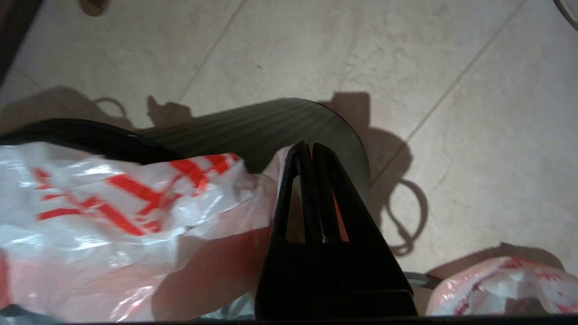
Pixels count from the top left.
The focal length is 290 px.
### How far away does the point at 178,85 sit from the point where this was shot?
0.446 meters or so.

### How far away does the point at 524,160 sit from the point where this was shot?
0.359 meters or so.

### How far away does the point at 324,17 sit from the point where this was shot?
0.388 meters or so.

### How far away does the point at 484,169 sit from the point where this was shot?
0.368 meters or so.

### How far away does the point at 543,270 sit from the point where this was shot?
0.300 meters or so.

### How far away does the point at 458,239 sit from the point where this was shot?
0.381 meters or so.

